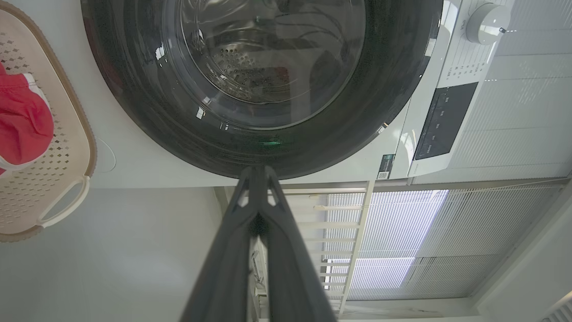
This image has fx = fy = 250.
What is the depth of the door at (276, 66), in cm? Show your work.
True span ≈ 49.0 cm
Edge pixels: (98, 66), (426, 66)
Apparent span = 426 − 98 = 328 px
Depth = focal length × true span / apparent span = 250 × 49.0 / 328 = 37.3 cm
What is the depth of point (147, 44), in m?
0.375
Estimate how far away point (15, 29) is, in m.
0.346
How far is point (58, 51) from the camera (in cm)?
39.9
